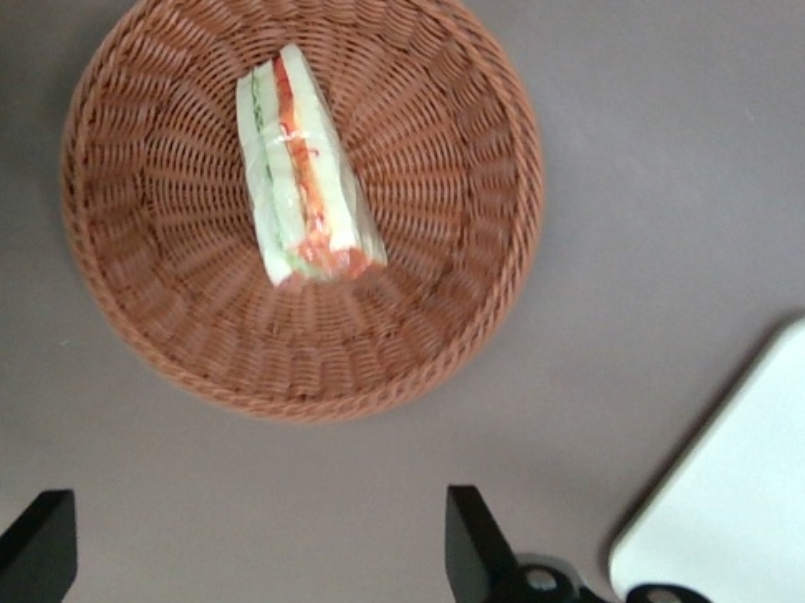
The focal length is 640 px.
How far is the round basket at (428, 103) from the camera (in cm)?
38.9
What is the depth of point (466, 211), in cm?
43.6
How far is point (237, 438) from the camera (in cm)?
48.9
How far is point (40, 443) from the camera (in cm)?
49.2
